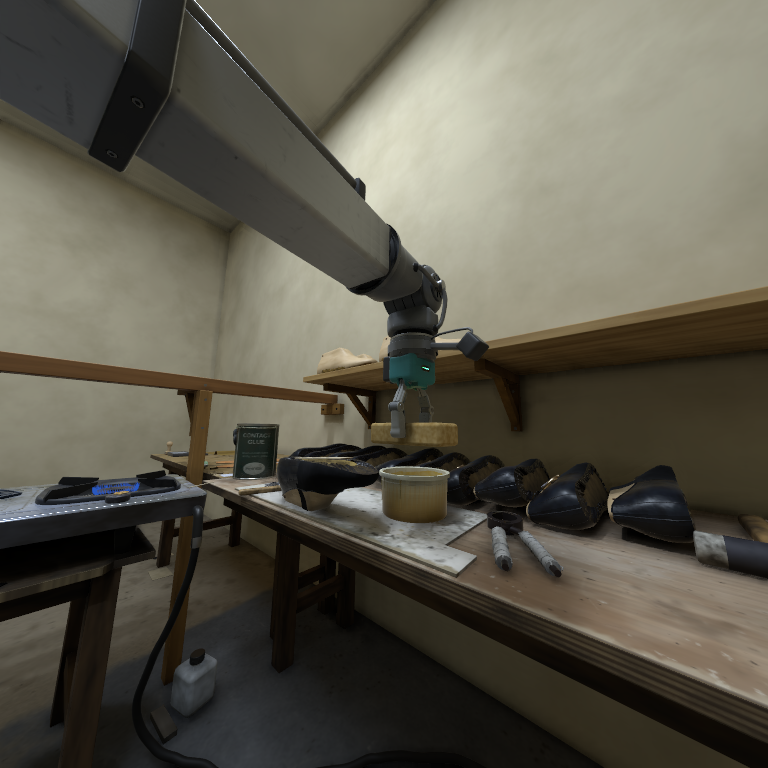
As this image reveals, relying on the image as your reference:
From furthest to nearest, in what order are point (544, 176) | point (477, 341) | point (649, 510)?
point (544, 176) > point (649, 510) > point (477, 341)

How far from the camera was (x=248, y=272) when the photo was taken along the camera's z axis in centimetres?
218.7

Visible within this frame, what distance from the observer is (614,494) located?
42.1 centimetres

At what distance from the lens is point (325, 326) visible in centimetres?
140.0

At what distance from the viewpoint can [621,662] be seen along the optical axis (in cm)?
18.2

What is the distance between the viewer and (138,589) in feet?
3.744

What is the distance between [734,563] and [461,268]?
2.825 feet

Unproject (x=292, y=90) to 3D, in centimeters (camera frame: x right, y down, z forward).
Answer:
(-49.2, -157.7, 150.5)

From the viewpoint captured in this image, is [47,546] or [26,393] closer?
[47,546]

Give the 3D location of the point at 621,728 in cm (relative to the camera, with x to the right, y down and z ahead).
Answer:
(46.7, 67.7, 55.1)

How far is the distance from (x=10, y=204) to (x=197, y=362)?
1297 mm

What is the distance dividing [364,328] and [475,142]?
0.749 meters

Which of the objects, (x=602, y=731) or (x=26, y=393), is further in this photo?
(x=26, y=393)

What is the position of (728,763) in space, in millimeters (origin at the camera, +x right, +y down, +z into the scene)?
(572, 630, 465)

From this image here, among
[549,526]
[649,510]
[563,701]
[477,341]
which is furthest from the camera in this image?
[563,701]

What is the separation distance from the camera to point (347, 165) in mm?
1460

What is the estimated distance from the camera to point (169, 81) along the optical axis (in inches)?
5.17

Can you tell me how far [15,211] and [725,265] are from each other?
125.65 inches

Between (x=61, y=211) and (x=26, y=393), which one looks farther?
(x=61, y=211)

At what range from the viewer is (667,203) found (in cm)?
60.8

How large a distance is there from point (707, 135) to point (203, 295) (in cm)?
288.1

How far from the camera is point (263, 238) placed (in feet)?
6.815

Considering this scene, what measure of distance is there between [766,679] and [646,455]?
526 millimetres
